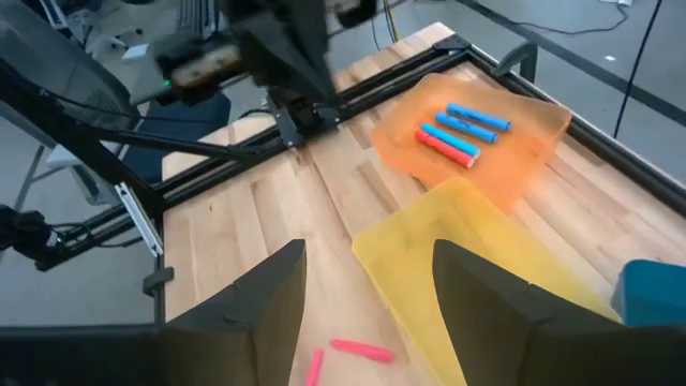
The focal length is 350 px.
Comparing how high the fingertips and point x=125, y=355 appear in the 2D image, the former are higher.
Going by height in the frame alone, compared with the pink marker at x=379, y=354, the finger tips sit higher.
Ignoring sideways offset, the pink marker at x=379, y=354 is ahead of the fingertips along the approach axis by 242 millimeters.
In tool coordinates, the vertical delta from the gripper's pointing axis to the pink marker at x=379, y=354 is 287 millimeters down.
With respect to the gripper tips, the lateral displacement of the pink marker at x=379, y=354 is 40 millimeters right.
